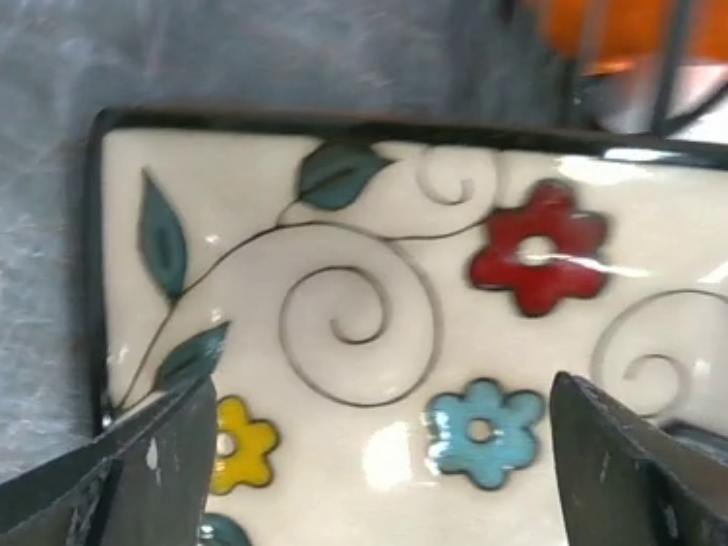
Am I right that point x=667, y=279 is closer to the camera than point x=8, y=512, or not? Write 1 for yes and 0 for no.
0
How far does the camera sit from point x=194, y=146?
0.213 m
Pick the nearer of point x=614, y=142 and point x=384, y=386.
point x=614, y=142
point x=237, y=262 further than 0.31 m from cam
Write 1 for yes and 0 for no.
0
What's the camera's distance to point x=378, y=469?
0.229 m
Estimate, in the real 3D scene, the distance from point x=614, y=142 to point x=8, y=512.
0.162 m
